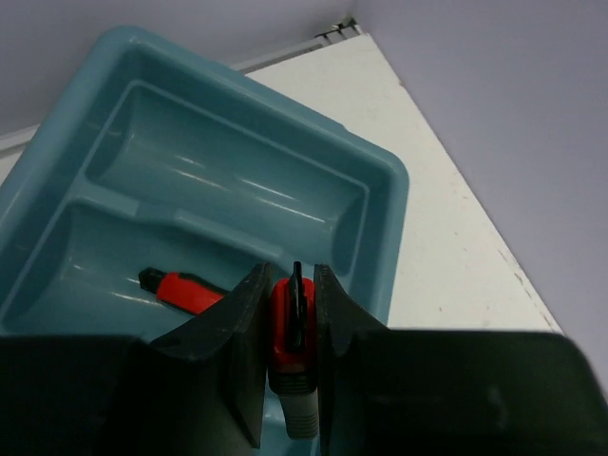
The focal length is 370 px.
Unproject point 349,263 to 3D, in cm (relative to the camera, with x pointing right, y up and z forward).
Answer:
(4.2, -3.0, 36.6)

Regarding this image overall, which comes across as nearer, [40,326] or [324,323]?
[324,323]

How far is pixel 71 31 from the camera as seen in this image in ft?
0.99

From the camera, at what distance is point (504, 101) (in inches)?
17.40

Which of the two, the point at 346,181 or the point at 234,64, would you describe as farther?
the point at 234,64

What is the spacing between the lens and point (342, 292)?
4.35 inches

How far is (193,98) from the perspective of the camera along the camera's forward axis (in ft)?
1.08

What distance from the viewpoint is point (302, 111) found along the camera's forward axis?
334 millimetres

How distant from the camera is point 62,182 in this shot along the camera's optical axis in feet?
0.87

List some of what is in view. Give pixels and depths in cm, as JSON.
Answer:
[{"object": "held pliers", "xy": [290, 332], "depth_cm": 10.8}]

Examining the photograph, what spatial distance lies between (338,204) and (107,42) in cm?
25.5

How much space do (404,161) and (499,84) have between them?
143 mm

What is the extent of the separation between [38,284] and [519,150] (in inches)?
20.51

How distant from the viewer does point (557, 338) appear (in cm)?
3.5

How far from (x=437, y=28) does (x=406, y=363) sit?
52.9 cm

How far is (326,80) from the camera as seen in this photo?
492 millimetres

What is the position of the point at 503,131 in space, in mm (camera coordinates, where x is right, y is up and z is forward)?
(246, 127, 461)

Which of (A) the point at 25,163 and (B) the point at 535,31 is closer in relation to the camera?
(A) the point at 25,163
